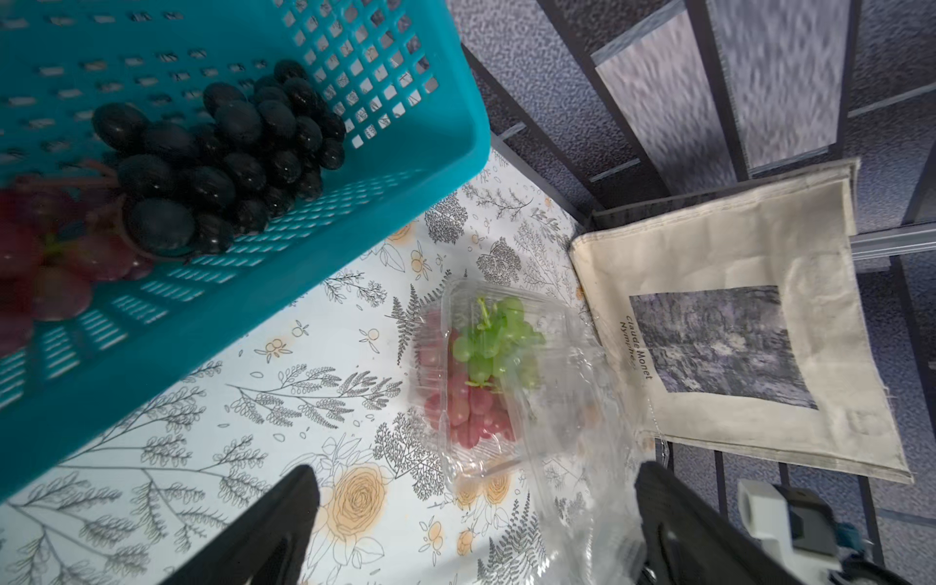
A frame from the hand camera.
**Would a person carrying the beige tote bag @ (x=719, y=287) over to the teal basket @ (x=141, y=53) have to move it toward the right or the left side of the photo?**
left

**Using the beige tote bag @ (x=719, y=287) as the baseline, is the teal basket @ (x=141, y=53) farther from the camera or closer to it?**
closer

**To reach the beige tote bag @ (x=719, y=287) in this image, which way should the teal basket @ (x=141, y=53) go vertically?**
down

